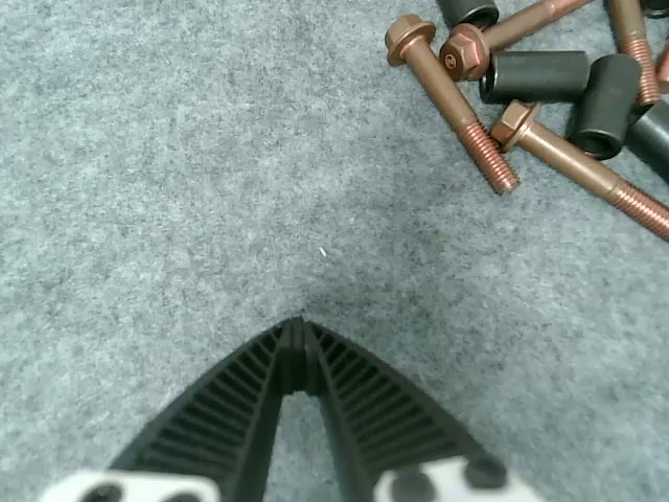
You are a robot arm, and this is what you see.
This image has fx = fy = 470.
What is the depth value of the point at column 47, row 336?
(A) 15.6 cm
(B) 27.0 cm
(A) 15.6 cm
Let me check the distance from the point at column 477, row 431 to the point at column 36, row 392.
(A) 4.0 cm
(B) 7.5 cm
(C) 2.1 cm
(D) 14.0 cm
(D) 14.0 cm
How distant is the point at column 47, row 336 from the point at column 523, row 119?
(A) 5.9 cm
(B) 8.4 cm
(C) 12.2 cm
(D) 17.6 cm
(D) 17.6 cm
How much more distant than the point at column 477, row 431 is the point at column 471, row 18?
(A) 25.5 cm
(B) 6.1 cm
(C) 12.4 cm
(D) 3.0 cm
(D) 3.0 cm
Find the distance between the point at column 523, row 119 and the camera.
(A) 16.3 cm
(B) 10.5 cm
(A) 16.3 cm
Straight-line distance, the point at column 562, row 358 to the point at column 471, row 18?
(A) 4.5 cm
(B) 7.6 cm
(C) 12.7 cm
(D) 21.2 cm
(C) 12.7 cm
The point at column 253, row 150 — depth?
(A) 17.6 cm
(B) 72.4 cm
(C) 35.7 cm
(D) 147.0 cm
(A) 17.6 cm
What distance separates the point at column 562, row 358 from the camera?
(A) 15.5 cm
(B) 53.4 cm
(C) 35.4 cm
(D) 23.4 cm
(A) 15.5 cm
